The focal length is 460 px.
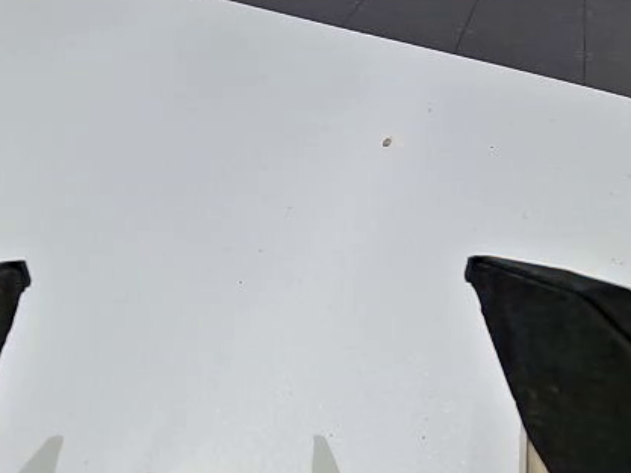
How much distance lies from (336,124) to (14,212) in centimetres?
19.9

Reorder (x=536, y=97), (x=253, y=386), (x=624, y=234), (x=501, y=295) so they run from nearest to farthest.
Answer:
(x=501, y=295), (x=253, y=386), (x=624, y=234), (x=536, y=97)

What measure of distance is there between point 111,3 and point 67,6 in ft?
0.12

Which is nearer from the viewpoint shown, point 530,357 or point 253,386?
point 530,357

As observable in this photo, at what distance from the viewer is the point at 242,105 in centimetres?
31.6

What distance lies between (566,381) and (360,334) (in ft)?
0.43

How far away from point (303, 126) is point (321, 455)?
21.0cm

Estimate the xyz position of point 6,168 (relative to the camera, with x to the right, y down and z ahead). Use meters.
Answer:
(-0.174, -0.038, 0.247)

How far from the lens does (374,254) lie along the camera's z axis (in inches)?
9.14

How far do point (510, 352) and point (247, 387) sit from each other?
115mm

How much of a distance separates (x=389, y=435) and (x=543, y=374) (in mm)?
106

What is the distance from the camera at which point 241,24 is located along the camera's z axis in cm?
39.2

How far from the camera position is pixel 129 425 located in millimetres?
159

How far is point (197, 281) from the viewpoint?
208mm

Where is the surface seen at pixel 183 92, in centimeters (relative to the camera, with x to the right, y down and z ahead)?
(-9.2, -10.0, 31.8)

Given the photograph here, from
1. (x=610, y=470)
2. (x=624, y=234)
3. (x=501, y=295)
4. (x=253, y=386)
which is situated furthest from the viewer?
(x=624, y=234)

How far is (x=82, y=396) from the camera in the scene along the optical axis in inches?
6.46

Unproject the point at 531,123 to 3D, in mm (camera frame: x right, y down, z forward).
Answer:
(149, -78, 338)

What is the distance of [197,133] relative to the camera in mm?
287

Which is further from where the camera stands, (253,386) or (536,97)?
(536,97)

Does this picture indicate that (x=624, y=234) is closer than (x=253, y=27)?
Yes

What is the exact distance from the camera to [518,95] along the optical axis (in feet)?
1.18

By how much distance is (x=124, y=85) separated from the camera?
1.041 ft
